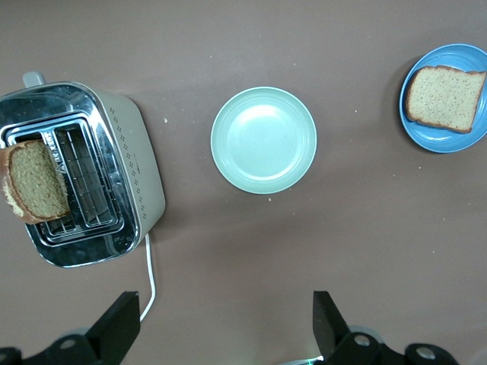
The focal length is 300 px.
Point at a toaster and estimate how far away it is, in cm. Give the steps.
Location: (92, 128)
Edges: (55, 83), (112, 259)
Apparent size = √((112 − 55)² + (259 − 83)²) = 185 px
True size ≈ 24.4 cm
Depth = focal length × true size / apparent size = 300 × 24.4 / 185 = 39.6 cm
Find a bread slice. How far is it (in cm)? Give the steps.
Location: (444, 93)
Edges: (437, 126), (450, 67)
Apparent size = √((450 − 437)² + (126 − 67)²) = 60 px
True size ≈ 10.9 cm
Depth = focal length × true size / apparent size = 300 × 10.9 / 60 = 54.5 cm
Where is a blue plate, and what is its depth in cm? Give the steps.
Location: (264, 129)
Edges: (263, 87), (263, 193)
Apparent size = 193 − 87 = 106 px
True size ≈ 19.9 cm
Depth = focal length × true size / apparent size = 300 × 19.9 / 106 = 56.3 cm
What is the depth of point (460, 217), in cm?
62.1
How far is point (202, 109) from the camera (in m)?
0.558
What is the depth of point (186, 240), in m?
0.607
